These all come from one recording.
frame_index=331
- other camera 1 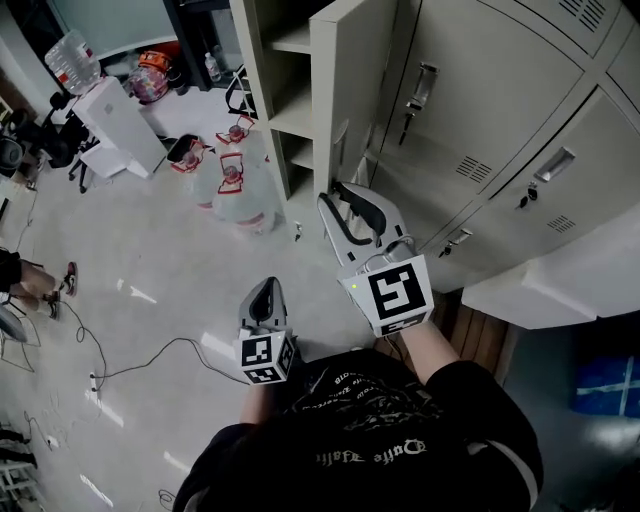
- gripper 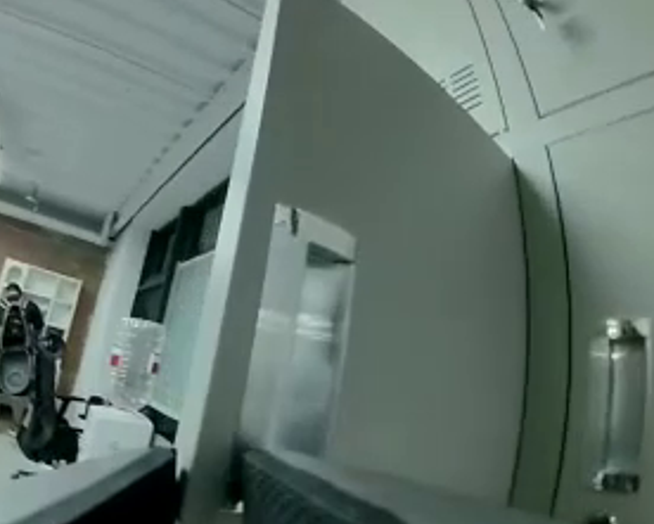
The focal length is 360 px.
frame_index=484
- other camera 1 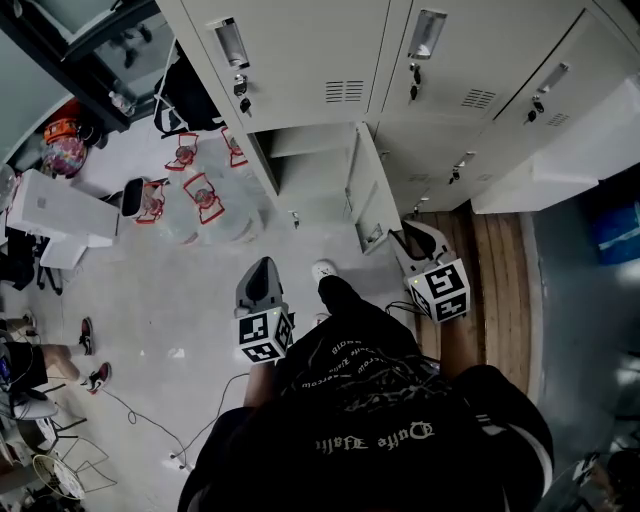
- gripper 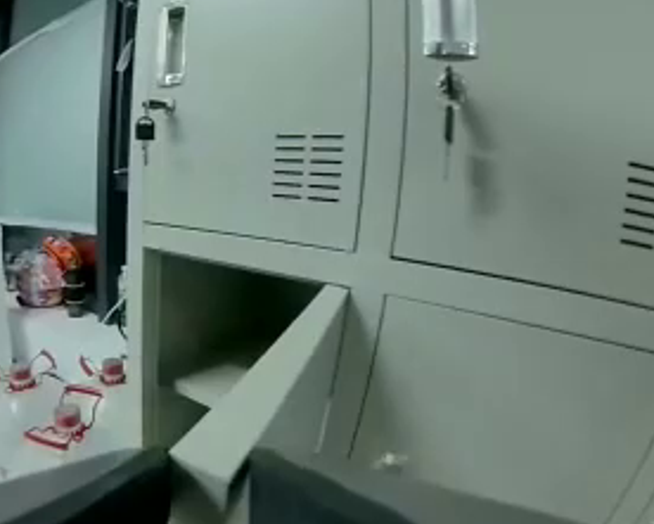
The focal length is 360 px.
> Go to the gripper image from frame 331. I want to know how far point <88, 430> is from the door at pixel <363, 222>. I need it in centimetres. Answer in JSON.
{"estimate_cm": 175.0}
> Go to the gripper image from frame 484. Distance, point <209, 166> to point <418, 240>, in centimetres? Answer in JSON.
{"estimate_cm": 21.9}
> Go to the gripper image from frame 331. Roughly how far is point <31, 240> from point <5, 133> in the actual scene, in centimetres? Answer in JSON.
{"estimate_cm": 172.1}
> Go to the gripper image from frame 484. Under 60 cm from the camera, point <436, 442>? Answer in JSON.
{"estimate": true}
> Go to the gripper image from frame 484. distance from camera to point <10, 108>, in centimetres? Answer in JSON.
{"estimate_cm": 165.8}
